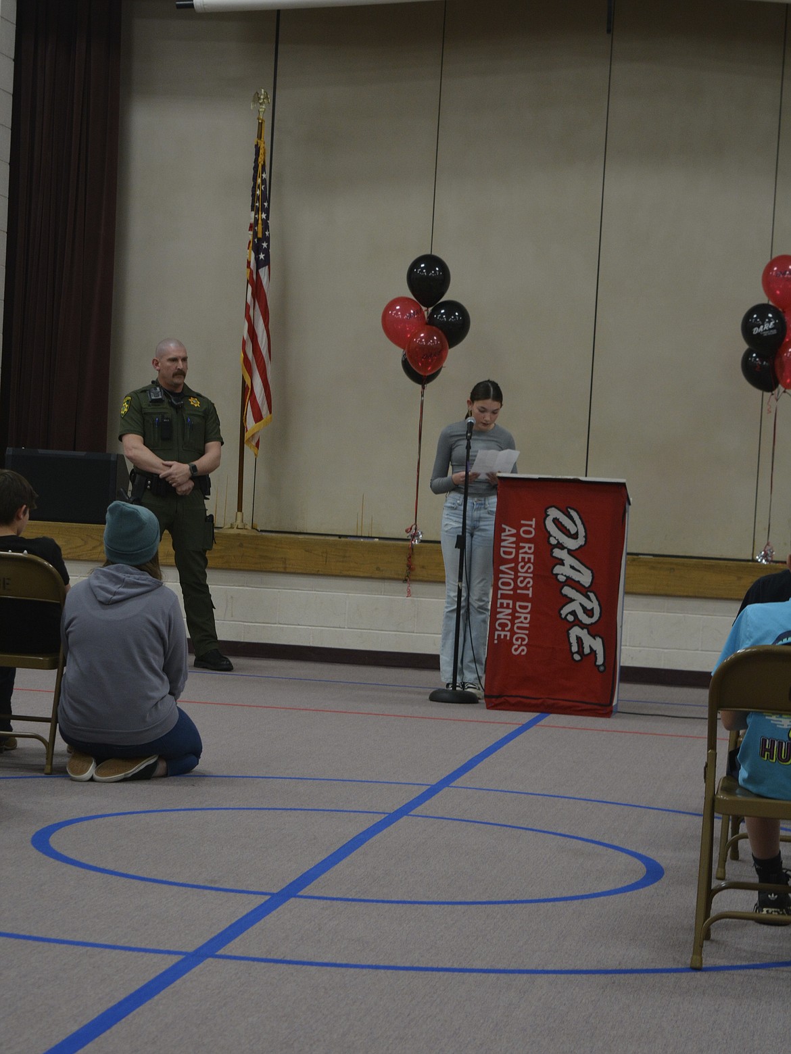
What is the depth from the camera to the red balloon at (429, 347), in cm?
1532.2
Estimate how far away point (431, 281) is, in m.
15.20
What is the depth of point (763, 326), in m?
14.56
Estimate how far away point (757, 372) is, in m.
15.02
